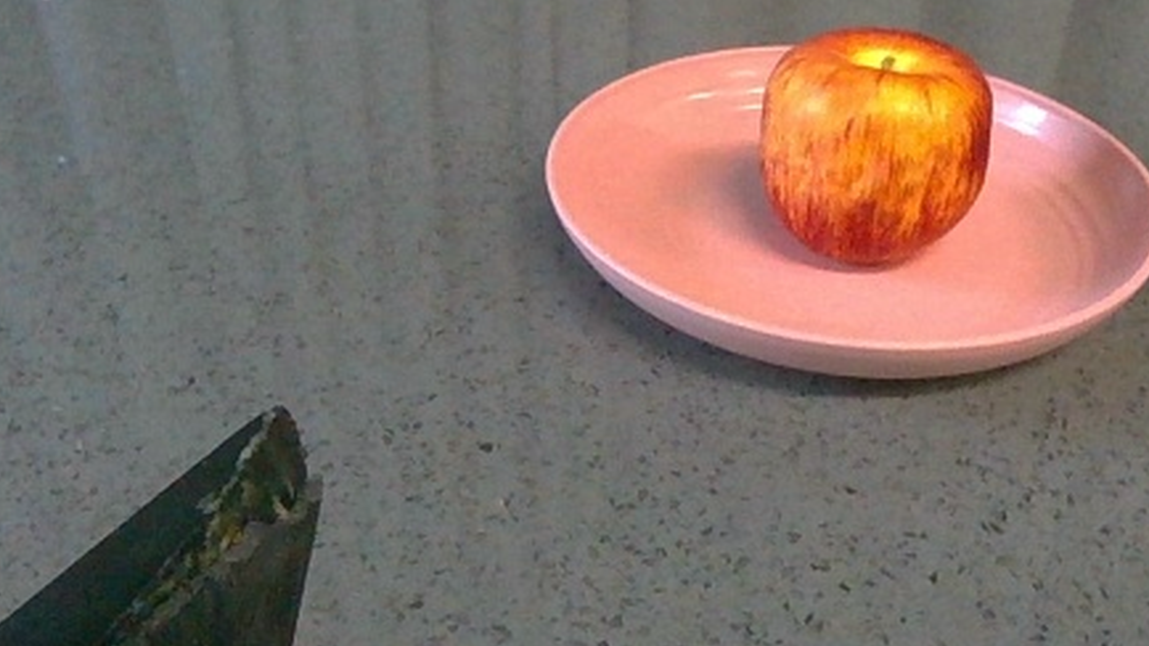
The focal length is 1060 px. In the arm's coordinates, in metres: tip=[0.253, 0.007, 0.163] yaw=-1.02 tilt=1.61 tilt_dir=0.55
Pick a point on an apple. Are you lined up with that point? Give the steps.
Apple: at (880, 112)
Where the gripper would land, going straight down: below the picture
Gap right in the picture ~ 0.062 m
Gap up in the picture ~ 0.189 m
Picture right, in the arm's axes = (cos(yaw), sin(yaw)) = (cos(-1.02), sin(-1.02)) = (0.523, -0.852)
Picture up, in the arm's axes = (-sin(yaw), cos(yaw)) = (0.852, 0.523)
Move = gap right * picture right + gap up * picture up = 0.062 * (0.523, -0.852) + 0.189 * (0.852, 0.523) = (0.193, 0.046) m
Target = tip + move = (0.253, 0.007) + (0.193, 0.046) = (0.446, 0.053) m
Distance to move = sqrt(0.193**2 + 0.046**2) = 0.198 m
Lined up (within 0.02 m)? 0.198 >= 0.02, so no
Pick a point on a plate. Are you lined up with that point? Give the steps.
Plate: at (655, 191)
Where the gripper would land, going straight down: below the picture
Gap right in the picture ~ 0.003 m
Gap up in the picture ~ 0.246 m
Picture right, in the arm's axes = (cos(yaw), sin(yaw)) = (cos(-1.02), sin(-1.02)) = (0.523, -0.852)
Picture up, in the arm's axes = (-sin(yaw), cos(yaw)) = (0.852, 0.523)
Move = gap right * picture right + gap up * picture up = 0.003 * (0.523, -0.852) + 0.246 * (0.852, 0.523) = (0.211, 0.126) m
Target = tip + move = (0.253, 0.007) + (0.211, 0.126) = (0.464, 0.133) m
Distance to move = sqrt(0.211**2 + 0.126**2) = 0.246 m
Lined up (within 0.02 m)? 0.246 >= 0.02, so no
